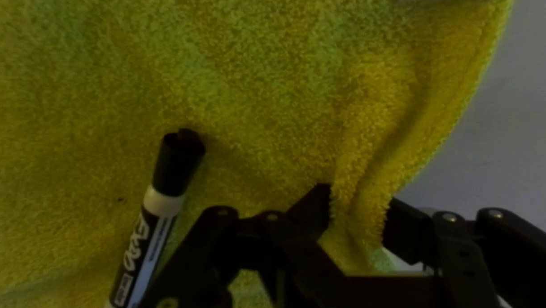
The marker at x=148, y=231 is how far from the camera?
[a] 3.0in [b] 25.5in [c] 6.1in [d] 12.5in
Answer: c
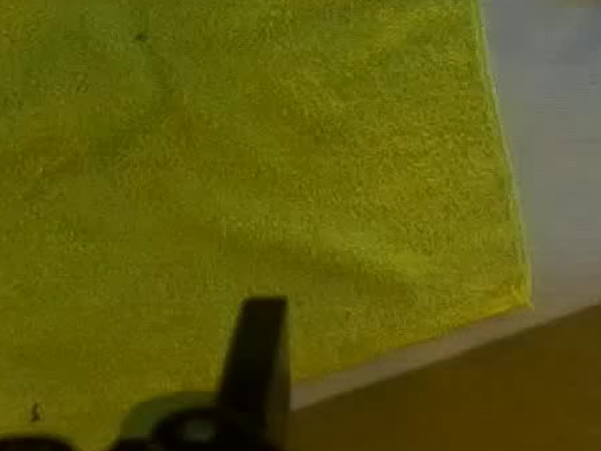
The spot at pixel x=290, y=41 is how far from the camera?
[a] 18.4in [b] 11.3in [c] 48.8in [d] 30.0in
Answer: a
